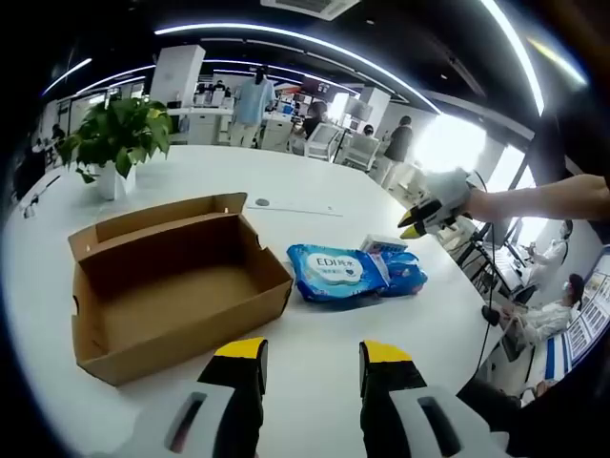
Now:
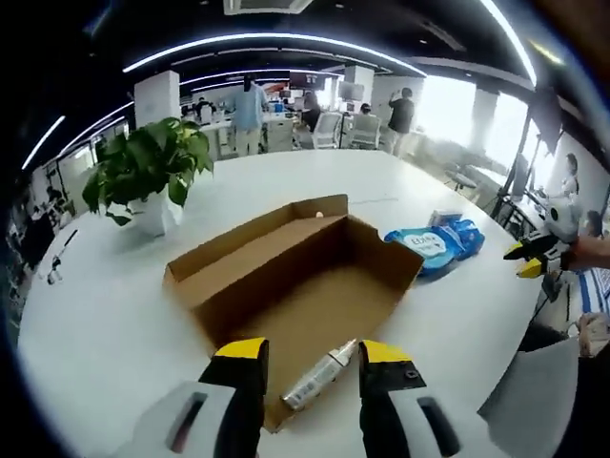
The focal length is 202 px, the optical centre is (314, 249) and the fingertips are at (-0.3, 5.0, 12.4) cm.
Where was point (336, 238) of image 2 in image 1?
[228, 236]
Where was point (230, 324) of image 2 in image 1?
[114, 288]
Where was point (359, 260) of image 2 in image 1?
[247, 265]
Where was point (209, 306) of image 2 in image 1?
[96, 265]
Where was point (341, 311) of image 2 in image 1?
[200, 308]
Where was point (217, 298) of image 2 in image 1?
[102, 258]
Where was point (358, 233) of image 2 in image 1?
[246, 235]
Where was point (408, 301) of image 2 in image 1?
[283, 323]
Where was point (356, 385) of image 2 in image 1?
[197, 372]
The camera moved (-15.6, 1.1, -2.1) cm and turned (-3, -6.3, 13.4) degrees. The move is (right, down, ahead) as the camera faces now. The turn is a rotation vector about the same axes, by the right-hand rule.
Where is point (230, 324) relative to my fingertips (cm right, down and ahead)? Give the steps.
In image 1: (114, 288)
Lens distortion: too large to triangulate
Depth ≈ 25.0 cm
Right of the camera ≈ -11.8 cm
Down from the camera ≈ 10.6 cm
From the fingertips = (right, down, depth) - fingertips = (-11.8, 10.6, 25.0) - (-0.3, 5.0, 12.4) = (-11.5, 5.6, 12.6) cm
Is that point where the fingertips would close? no
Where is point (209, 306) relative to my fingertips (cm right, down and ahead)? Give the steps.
In image 1: (96, 265)
Lens distortion: too large to triangulate
Depth ≈ 20.7 cm
Right of the camera ≈ -12.4 cm
Down from the camera ≈ 6.8 cm
From the fingertips = (right, down, depth) - fingertips = (-12.4, 6.8, 20.7) - (-0.3, 5.0, 12.4) = (-12.1, 1.8, 8.3) cm
Is that point where the fingertips would close? no
